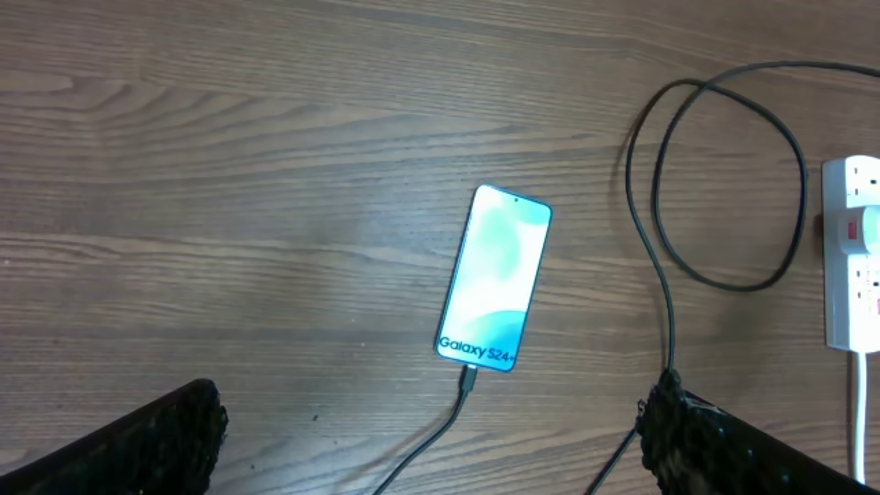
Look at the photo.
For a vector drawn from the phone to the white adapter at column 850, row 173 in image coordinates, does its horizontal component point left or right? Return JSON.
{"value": "right"}
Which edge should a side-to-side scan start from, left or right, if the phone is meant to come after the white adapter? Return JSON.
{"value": "right"}
